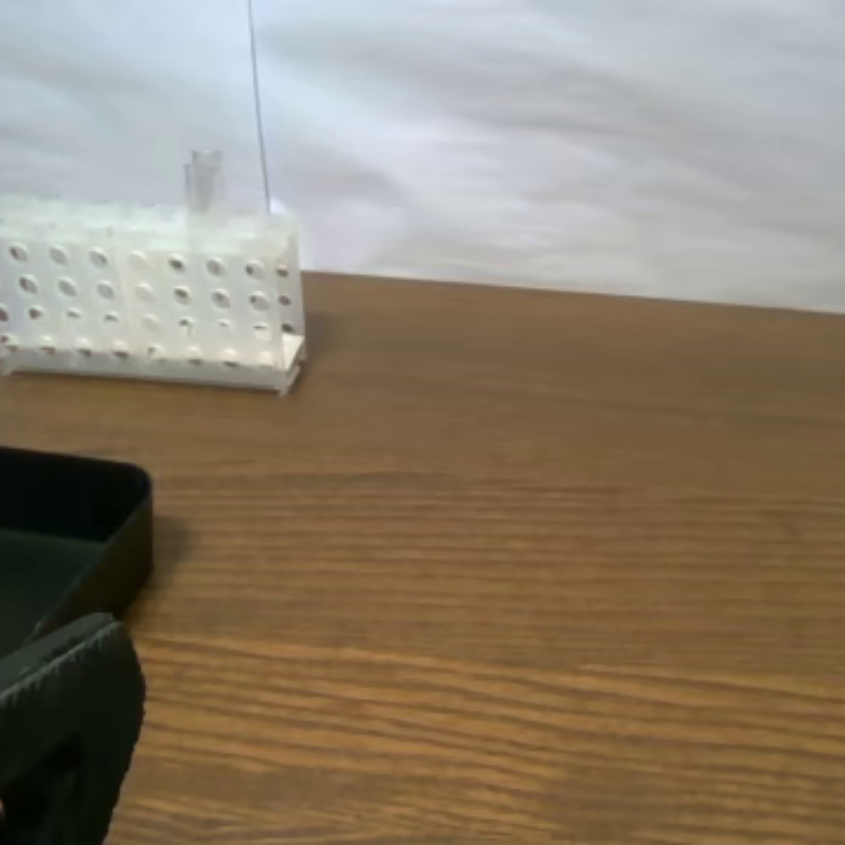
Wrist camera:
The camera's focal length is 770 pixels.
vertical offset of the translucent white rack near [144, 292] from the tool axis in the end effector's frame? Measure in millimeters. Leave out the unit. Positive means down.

66

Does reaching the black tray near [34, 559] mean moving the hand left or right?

left

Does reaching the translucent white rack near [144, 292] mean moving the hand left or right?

left

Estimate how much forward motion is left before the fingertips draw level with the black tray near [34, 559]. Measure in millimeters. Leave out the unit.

192

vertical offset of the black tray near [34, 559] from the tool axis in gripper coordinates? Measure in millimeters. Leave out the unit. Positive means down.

136

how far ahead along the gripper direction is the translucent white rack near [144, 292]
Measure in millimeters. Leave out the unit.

349

